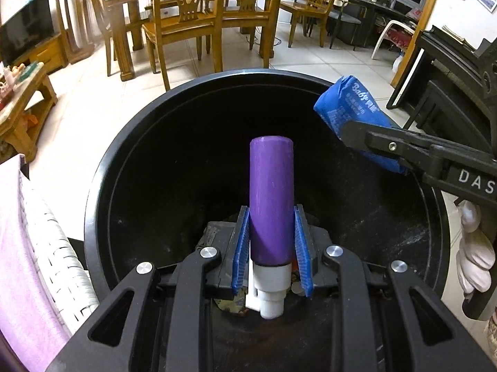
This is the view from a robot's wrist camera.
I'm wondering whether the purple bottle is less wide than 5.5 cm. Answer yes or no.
Yes.
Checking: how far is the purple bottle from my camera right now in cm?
11.5
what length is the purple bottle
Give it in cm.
6.9
